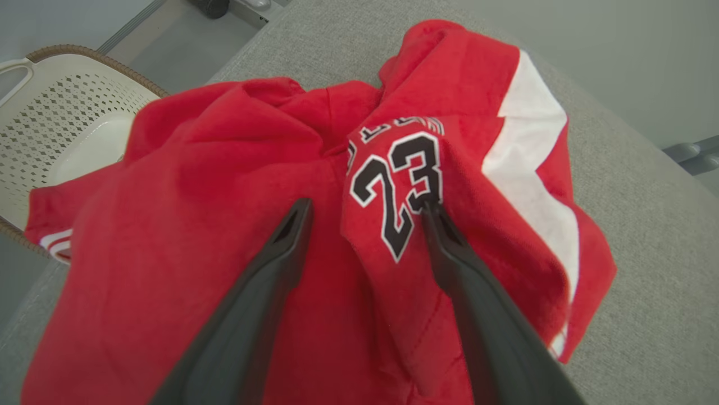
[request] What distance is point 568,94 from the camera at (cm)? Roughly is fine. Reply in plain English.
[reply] The camera is separated from point 568,94 by 20 centimeters.
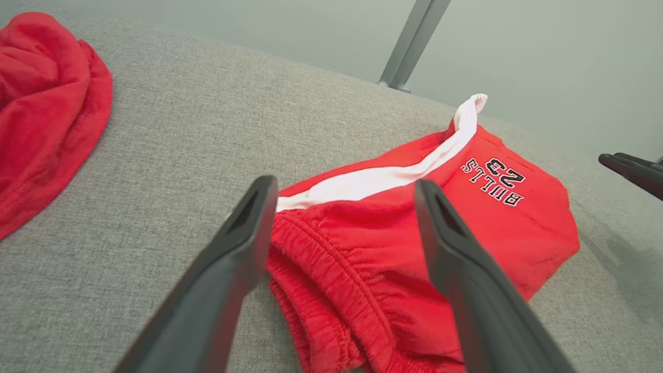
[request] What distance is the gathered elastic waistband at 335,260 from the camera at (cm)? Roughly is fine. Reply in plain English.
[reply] The camera is separated from the gathered elastic waistband at 335,260 by 16 centimeters.
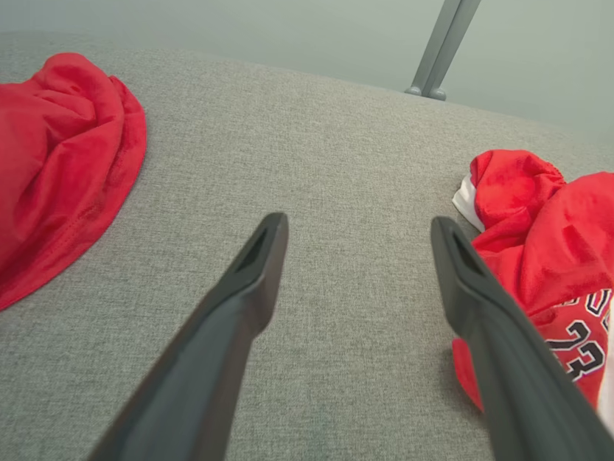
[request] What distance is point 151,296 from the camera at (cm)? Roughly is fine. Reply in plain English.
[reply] The camera is separated from point 151,296 by 20 centimeters.
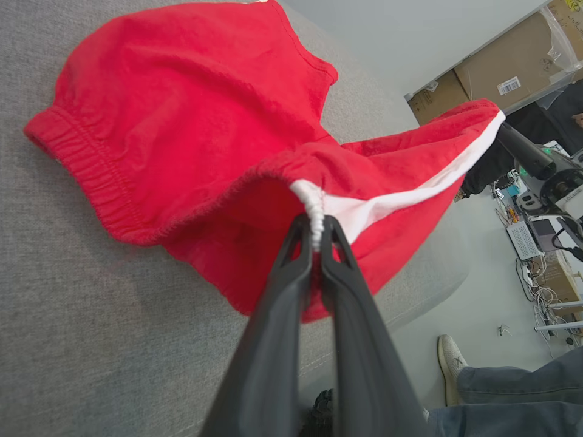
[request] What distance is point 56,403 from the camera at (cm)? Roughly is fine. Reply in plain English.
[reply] The camera is separated from point 56,403 by 12 centimeters.
